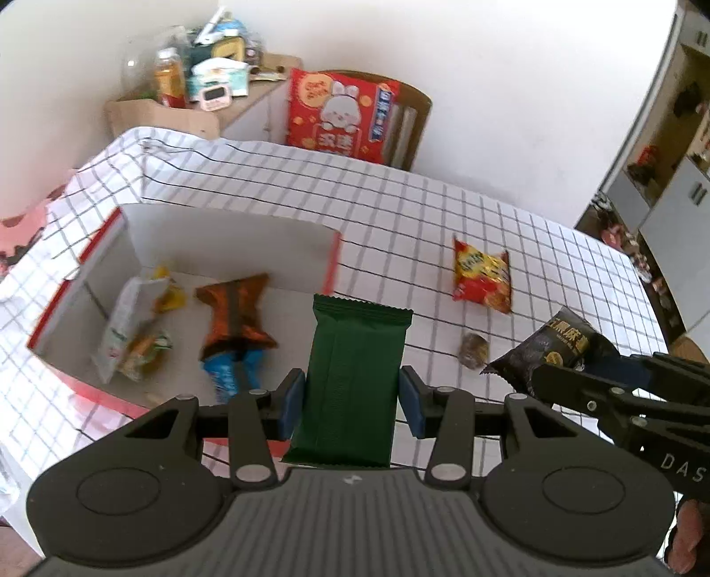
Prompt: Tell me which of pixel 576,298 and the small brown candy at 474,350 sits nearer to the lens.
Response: the small brown candy at 474,350

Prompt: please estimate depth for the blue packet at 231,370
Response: about 291 mm

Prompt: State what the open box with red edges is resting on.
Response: The box is on a table covered with a white checkered cloth.

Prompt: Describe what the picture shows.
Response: A robot gripper holds a green packet above a table with a checkered cloth, where an open box and several wrapped snacks sit, while a second gripper at the right holds a black packet.

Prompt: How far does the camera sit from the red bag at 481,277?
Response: about 395 mm

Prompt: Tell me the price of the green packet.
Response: Can't tell from the photo.

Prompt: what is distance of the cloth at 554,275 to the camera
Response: about 499 mm

